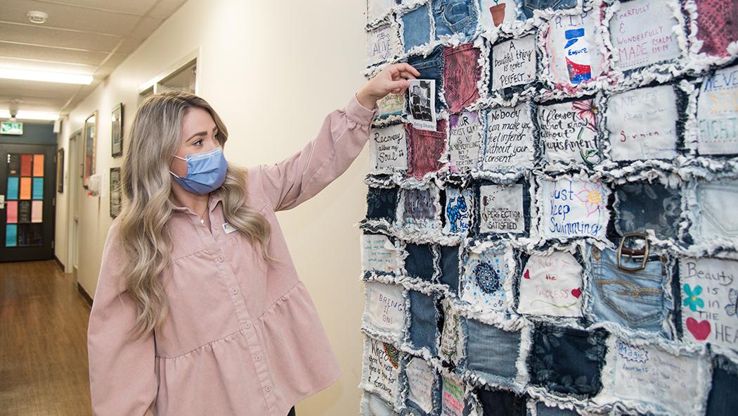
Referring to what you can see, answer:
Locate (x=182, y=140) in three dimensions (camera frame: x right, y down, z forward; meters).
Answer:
(-0.47, -0.17, 1.25)

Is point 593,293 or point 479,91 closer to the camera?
point 593,293

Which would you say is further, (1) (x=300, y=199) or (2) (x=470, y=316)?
(1) (x=300, y=199)

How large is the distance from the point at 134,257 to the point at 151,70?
2.99m

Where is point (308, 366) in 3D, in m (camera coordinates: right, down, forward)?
(-0.16, 0.43, 1.33)

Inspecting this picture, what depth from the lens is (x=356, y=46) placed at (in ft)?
5.22

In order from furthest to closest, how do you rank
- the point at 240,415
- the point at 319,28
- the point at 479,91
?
the point at 319,28 → the point at 240,415 → the point at 479,91

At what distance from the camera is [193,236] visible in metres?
1.23

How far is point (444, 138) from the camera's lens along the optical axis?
1.10 metres

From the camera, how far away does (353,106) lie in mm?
1236

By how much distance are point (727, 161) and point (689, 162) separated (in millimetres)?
46

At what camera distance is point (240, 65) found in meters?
2.44

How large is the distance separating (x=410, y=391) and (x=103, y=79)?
5.44 m

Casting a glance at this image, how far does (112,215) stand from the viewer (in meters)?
4.42

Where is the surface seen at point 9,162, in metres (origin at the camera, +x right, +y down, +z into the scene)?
(-6.14, -0.78, 8.45)

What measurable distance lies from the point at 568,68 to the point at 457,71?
26 cm

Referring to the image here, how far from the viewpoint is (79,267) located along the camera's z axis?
626 cm

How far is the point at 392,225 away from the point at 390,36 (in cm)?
47

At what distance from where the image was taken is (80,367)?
141 inches

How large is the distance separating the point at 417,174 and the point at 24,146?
31.8 feet

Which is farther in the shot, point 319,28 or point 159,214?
point 319,28

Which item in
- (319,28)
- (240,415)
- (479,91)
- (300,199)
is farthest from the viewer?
(319,28)

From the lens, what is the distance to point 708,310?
711mm
